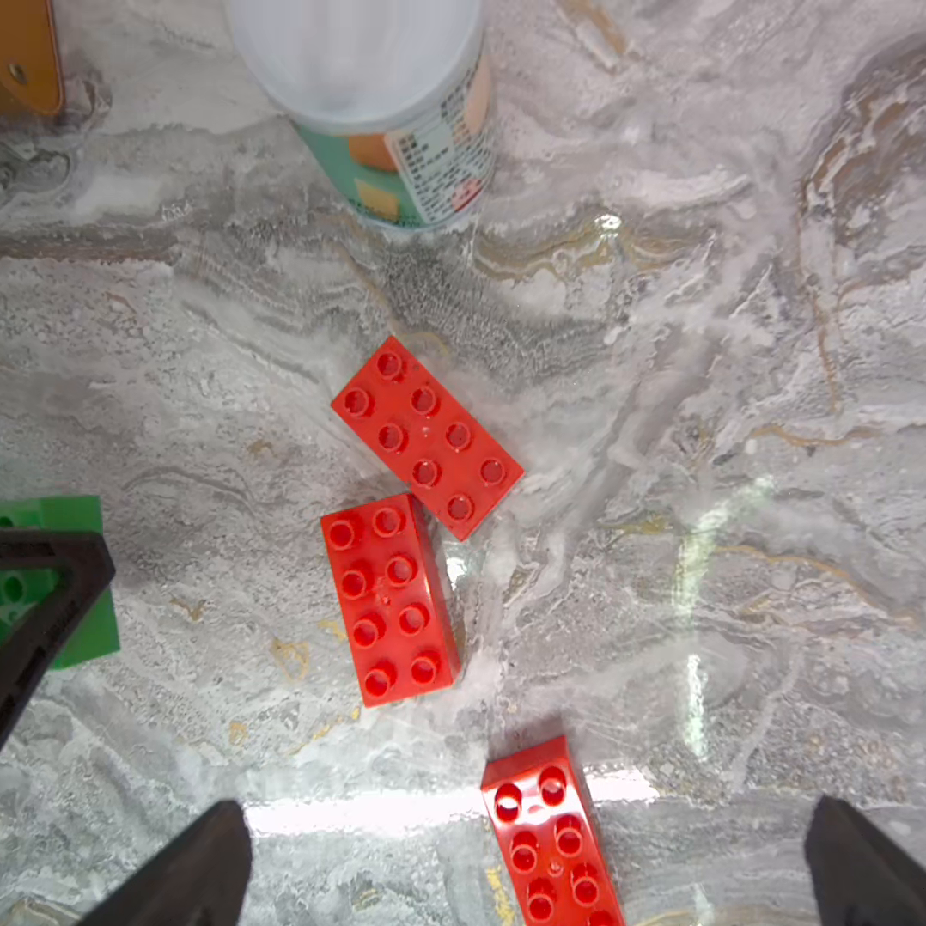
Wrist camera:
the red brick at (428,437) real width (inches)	1.2
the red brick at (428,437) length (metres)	0.064
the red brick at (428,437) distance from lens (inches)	7.8
